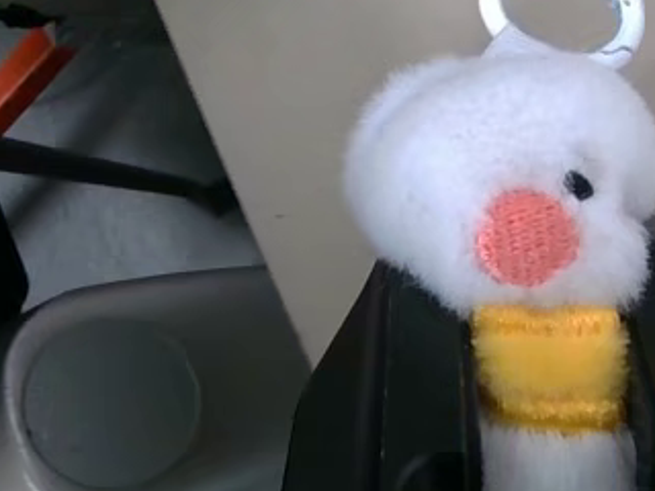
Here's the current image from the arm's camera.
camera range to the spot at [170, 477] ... 30cm
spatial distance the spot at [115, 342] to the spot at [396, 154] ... 24cm
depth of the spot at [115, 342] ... 30cm
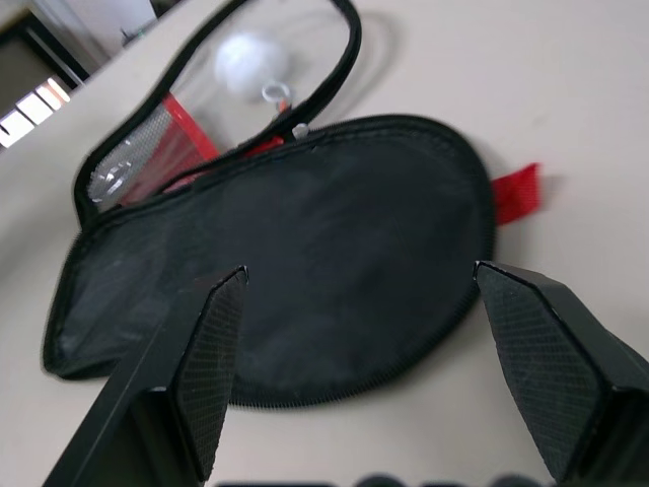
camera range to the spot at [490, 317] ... 10cm
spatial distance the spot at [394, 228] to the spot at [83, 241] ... 24cm
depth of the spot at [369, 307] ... 17cm
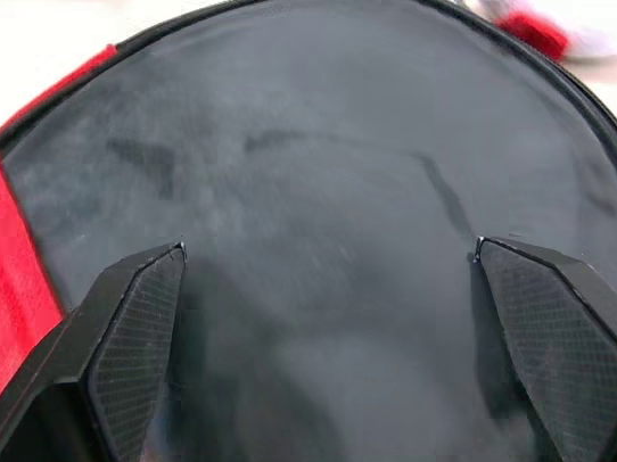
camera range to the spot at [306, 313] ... 10cm
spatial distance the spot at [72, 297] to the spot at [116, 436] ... 5cm
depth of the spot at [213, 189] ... 12cm
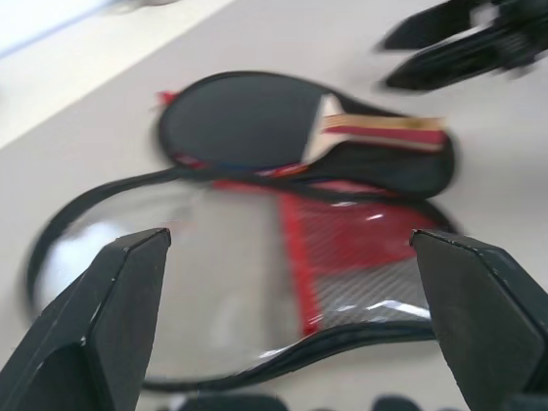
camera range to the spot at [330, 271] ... 25cm
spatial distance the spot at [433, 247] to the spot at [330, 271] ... 16cm
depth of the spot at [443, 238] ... 9cm
